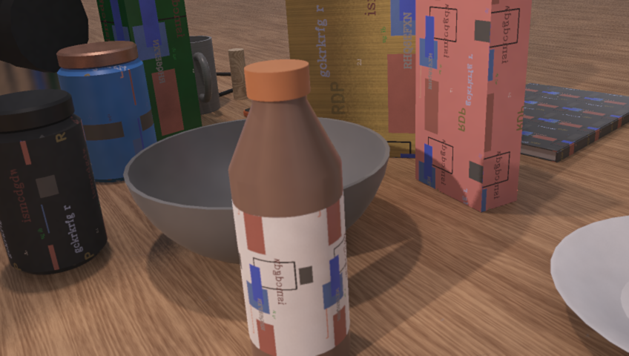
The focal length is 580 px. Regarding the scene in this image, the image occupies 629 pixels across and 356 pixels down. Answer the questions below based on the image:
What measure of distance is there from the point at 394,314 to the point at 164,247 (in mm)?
195

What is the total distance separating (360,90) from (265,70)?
1.087ft

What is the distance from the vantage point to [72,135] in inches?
15.83

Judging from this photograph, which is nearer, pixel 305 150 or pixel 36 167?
pixel 305 150

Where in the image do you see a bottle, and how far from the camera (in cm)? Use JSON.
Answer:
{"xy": [289, 219], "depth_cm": 26.6}

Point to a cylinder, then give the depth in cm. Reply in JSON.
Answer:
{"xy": [237, 73], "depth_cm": 85.0}

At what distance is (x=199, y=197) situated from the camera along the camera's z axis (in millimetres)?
483

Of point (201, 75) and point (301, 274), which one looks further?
point (201, 75)

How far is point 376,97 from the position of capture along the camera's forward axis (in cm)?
57.9

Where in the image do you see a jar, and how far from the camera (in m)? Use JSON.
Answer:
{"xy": [109, 103], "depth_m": 0.551}

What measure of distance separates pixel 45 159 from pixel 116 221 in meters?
0.12

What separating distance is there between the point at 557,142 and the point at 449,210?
0.18 metres

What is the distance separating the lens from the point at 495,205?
1.555 feet

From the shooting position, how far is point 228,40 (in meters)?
1.43

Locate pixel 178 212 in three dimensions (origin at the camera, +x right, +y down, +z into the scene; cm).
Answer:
(-8.3, 2.1, 35.3)

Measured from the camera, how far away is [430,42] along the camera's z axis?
1.564ft

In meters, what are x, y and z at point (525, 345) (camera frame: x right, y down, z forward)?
(0.116, 0.092, 0.317)

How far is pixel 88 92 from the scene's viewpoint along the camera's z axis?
544 mm

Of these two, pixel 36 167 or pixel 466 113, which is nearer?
pixel 36 167

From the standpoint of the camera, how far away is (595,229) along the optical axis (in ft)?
1.27
